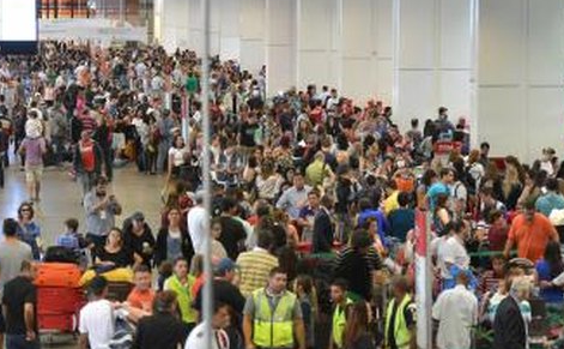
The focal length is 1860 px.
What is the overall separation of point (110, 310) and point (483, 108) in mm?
16879

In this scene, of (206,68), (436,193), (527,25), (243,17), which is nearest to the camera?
(206,68)

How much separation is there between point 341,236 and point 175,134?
12594mm

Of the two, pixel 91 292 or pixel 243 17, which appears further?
pixel 243 17

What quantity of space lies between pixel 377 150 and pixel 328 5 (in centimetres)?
1753

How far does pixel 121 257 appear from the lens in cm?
1852

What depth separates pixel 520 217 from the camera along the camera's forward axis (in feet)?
62.0

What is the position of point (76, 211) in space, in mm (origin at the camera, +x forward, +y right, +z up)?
(30053, -3326, -600)

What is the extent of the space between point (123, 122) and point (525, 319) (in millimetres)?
24715

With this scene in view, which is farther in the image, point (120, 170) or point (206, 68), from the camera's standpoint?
point (120, 170)

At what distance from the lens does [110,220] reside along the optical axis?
20.7 meters

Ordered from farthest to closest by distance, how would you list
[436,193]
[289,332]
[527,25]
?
[527,25] > [436,193] > [289,332]

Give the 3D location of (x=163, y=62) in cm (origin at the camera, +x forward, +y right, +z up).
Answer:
(6142, -391, 367)

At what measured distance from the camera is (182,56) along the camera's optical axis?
6289 cm

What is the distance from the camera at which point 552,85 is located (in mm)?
30568

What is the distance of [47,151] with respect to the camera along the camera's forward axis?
36.1 metres

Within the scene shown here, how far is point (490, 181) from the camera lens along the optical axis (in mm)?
23555

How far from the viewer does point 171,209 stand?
65.5 ft

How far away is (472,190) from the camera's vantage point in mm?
24930

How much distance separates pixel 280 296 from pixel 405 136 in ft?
65.0

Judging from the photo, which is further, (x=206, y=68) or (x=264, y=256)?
(x=264, y=256)

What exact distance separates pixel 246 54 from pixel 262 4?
1.89 metres

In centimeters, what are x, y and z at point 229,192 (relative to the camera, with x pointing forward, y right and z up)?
(2101, -60, -20)
